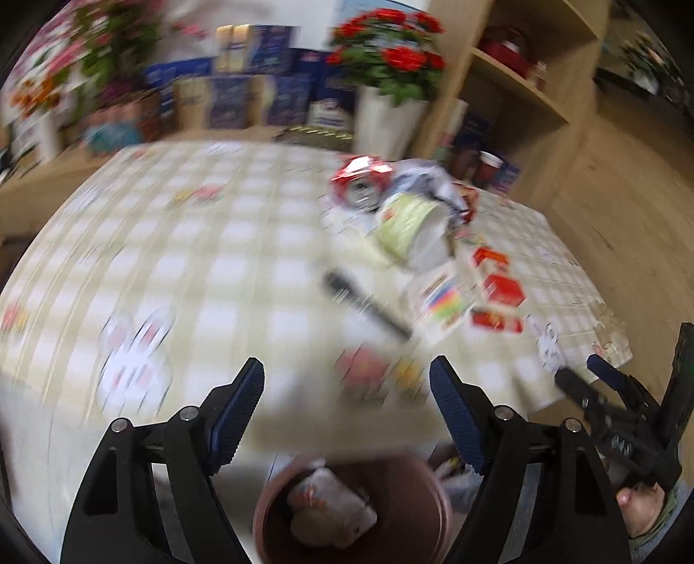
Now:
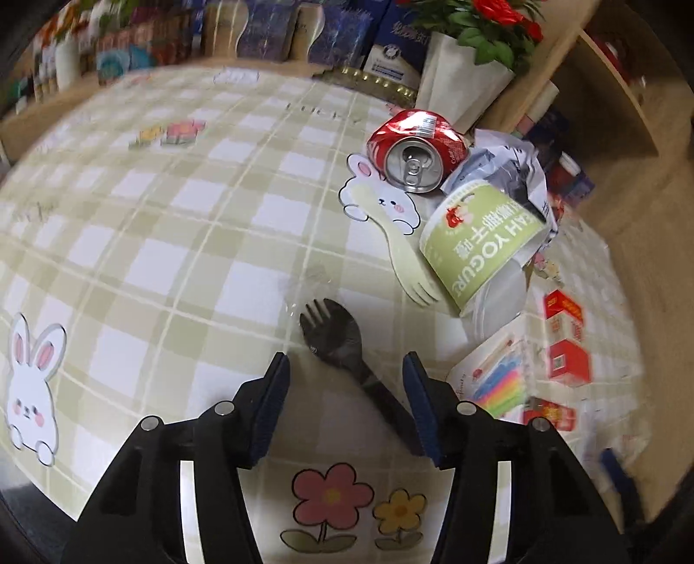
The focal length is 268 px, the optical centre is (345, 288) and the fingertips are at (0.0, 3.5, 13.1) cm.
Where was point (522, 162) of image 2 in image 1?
[430, 173]
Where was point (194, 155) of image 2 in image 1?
[223, 207]
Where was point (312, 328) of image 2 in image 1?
[326, 287]
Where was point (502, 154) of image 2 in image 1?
[415, 173]
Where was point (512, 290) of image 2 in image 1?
[435, 247]
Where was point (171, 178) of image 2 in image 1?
[216, 223]
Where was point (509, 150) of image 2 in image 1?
[420, 169]
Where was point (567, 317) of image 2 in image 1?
[489, 261]
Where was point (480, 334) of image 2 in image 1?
[420, 273]
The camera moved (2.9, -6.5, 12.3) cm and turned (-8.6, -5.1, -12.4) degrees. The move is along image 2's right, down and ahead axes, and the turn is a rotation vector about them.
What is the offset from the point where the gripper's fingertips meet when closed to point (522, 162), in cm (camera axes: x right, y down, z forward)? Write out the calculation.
Same point in image 1: (430, 173)
Lens distortion: too large to triangulate
Depth by eye ~ 17.2 cm
Right of the camera ~ 15.1 cm
Down from the camera ~ -10.8 cm
Offset = (right, down, depth) - fingertips = (15.1, -10.8, 17.2) - (0.0, 3.5, 13.1) = (15.1, -14.3, 4.1) cm
Between the fingers? no
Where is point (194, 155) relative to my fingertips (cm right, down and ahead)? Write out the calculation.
Same point in image 1: (223, 207)
Lens distortion: too large to triangulate
Depth by eye ~ 18.3 cm
Right of the camera ~ -13.0 cm
Down from the camera ~ -11.5 cm
Offset = (right, down, depth) - fingertips = (-13.0, -11.5, 18.3) - (0.0, 3.5, 13.1) = (-13.0, -15.0, 5.2) cm
Between the fingers? no
